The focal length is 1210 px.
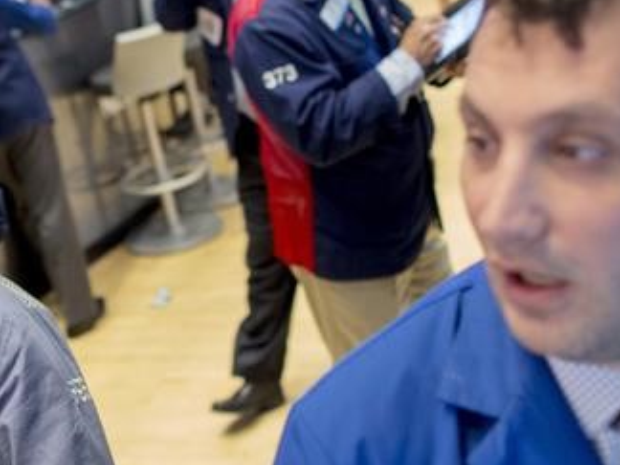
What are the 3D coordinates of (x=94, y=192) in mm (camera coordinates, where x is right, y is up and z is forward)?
(-1042, 194, 5787)

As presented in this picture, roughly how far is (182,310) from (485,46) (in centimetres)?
415

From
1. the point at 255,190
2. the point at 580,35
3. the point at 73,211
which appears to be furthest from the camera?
the point at 73,211

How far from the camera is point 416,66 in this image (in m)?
2.72

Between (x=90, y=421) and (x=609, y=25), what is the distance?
107cm

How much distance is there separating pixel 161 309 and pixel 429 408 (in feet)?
13.4

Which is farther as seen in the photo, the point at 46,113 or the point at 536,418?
the point at 46,113

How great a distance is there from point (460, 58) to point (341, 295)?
0.72 meters

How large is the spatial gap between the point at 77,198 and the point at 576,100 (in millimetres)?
4900

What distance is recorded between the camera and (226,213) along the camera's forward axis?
5966mm

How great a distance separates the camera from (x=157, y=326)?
16.3ft

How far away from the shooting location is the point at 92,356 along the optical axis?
15.8ft

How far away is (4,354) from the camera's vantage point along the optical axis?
169cm

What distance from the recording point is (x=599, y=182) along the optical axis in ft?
3.05

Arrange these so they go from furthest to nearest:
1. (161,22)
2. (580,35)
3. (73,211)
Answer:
(73,211) > (161,22) > (580,35)

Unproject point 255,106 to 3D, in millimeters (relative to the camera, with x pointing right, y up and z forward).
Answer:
(-128, 295, 2805)

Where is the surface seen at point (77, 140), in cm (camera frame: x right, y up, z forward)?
(-110, 44, 567)

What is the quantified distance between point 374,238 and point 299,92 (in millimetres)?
462

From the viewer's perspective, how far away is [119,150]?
19.8ft

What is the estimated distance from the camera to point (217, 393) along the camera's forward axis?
4.32 m

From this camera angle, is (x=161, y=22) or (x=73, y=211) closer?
(x=161, y=22)

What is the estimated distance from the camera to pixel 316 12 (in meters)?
2.79

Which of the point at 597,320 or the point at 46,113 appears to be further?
the point at 46,113
